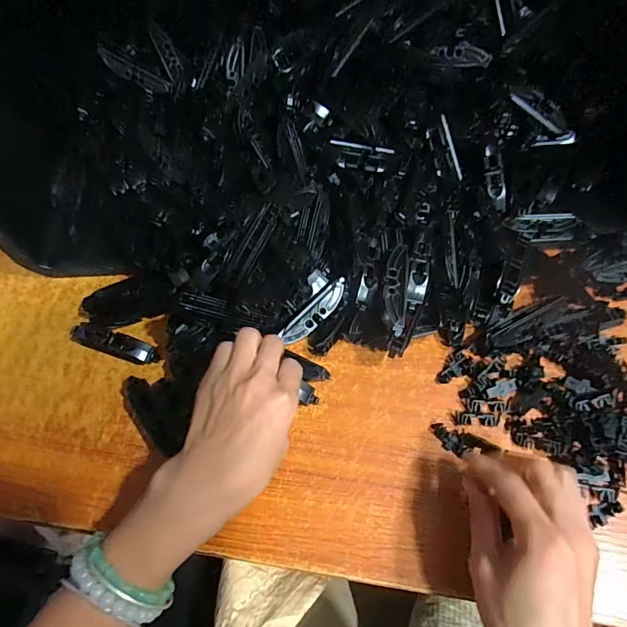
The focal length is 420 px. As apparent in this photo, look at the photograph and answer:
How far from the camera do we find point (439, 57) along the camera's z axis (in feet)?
1.350

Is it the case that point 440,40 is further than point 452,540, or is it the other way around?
point 440,40

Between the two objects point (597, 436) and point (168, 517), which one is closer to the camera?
point (168, 517)

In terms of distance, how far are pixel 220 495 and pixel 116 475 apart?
0.127 meters

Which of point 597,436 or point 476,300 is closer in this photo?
point 597,436

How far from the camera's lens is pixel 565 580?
0.214 meters

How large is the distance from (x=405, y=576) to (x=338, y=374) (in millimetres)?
154

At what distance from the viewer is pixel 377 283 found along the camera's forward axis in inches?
14.06

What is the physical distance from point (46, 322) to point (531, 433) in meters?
0.434

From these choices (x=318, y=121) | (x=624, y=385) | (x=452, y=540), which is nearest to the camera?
(x=452, y=540)

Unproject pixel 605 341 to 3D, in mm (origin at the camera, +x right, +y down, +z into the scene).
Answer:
(242, 24, 349)

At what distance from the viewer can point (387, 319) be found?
0.339 meters

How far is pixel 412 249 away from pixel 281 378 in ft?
0.517

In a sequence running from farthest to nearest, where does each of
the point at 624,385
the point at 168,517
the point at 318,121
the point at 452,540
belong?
the point at 318,121 → the point at 624,385 → the point at 452,540 → the point at 168,517

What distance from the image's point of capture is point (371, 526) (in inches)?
12.06

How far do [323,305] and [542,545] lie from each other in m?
0.220

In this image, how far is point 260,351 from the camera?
0.300 m

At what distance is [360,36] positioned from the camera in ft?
1.301

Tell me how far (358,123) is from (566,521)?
34.2cm

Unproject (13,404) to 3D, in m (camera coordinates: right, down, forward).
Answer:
(-0.253, 0.076, 0.355)

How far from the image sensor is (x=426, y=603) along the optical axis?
0.406 m

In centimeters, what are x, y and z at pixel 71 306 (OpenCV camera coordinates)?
(-23.1, -0.7, 40.2)

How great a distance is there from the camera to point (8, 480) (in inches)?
12.87
